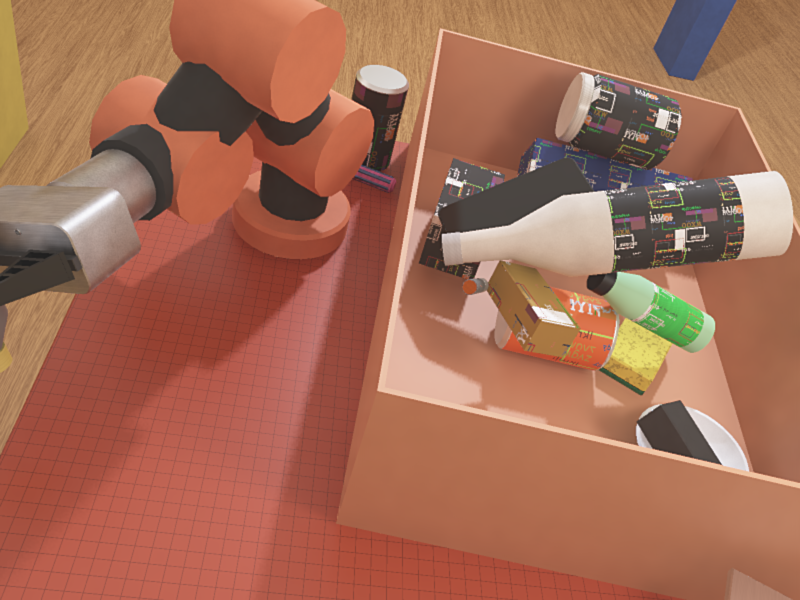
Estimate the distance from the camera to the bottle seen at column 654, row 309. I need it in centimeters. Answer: About 71.5 cm.
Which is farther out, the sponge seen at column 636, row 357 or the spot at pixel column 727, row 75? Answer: The spot at pixel column 727, row 75.
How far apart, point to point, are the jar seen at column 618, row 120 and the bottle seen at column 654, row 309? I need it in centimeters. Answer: About 25.2 cm.
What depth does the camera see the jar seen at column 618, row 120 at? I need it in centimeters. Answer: About 84.6 cm.
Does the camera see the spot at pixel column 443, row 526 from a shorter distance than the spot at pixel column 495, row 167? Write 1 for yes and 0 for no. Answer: 1
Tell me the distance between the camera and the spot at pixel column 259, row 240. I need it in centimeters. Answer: About 79.0 cm.
